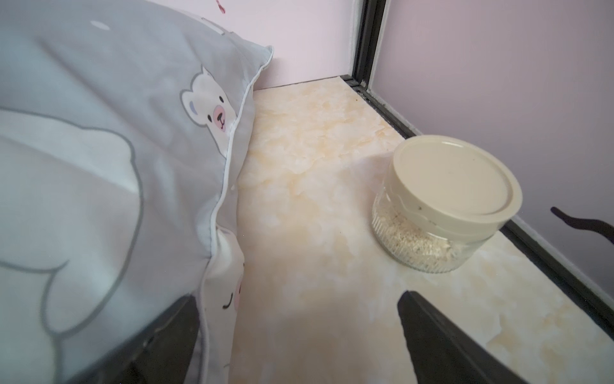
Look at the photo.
From the hand camera's perspective, the grey pillowcase is offset from the gripper centerline by 9 centimeters up.
To be in line with the grey pillowcase, the fingertips should slide 11 centimeters to the left.
Along the tool axis, the grey pillowcase sits beyond the tool tip by 9 centimeters.
